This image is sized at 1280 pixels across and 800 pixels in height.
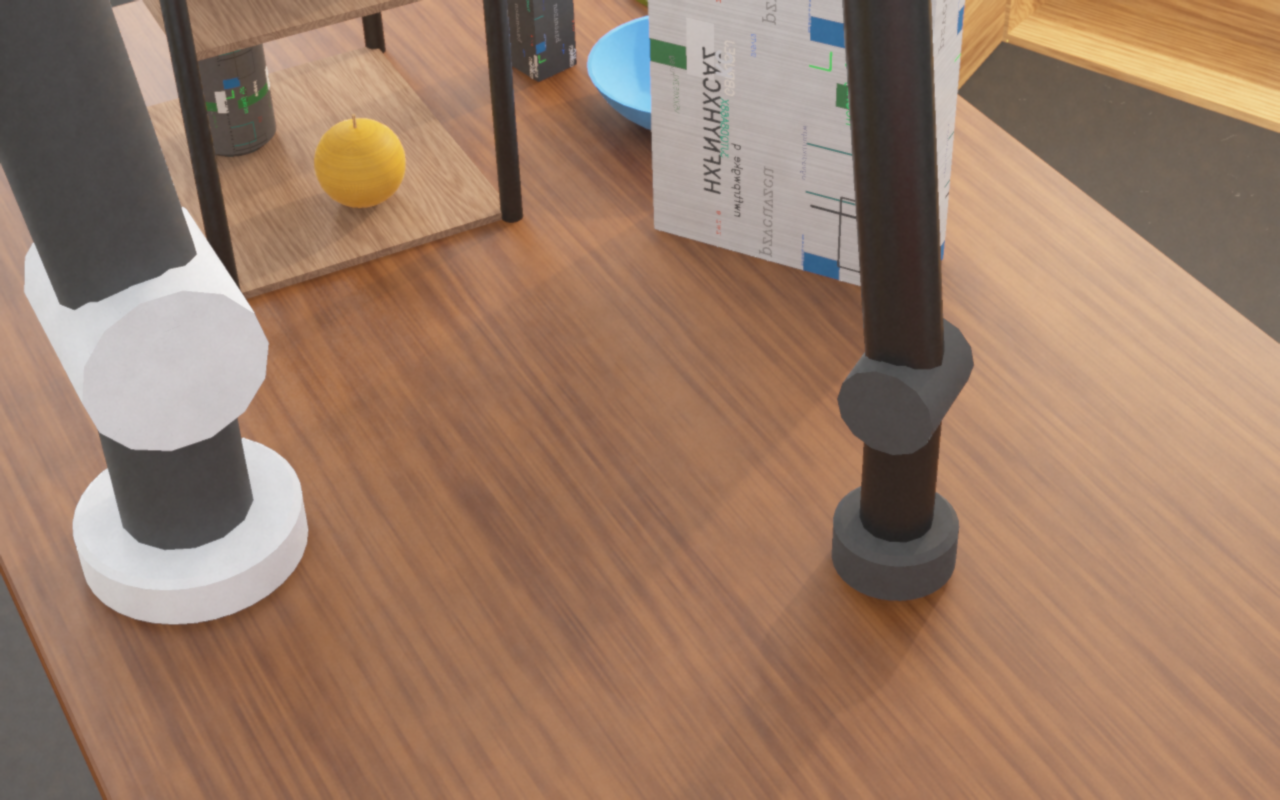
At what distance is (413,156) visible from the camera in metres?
1.525

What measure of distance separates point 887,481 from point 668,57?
0.369 meters

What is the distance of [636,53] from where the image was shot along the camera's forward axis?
1.597m

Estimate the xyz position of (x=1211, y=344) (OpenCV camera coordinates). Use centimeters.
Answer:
(36.8, -3.6, 134.4)

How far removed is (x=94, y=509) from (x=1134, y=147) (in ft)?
6.794

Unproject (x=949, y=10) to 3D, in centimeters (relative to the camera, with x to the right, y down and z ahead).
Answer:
(18.8, -23.7, 127.0)

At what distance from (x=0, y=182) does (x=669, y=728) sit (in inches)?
28.30

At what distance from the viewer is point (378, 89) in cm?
159.8

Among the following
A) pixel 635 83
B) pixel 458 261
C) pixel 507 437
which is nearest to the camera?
pixel 507 437

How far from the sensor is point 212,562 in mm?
1165

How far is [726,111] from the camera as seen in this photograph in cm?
136.5

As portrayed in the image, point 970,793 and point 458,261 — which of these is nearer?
point 970,793

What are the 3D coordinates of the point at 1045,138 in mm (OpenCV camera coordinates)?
(579, -373, 2980)

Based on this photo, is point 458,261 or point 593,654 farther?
point 458,261

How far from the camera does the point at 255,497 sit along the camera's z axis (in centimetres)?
120.5

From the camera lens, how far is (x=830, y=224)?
1.381 m

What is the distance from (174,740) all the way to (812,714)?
340 millimetres

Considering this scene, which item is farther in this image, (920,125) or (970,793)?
(970,793)

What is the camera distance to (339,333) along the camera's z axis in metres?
1.377

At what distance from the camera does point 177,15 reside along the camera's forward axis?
125.5 centimetres

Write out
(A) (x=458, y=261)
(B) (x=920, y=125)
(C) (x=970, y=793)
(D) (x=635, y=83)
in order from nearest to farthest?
1. (B) (x=920, y=125)
2. (C) (x=970, y=793)
3. (A) (x=458, y=261)
4. (D) (x=635, y=83)

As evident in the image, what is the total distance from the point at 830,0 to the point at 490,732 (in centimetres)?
49.3

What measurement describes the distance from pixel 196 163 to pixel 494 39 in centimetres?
21.1
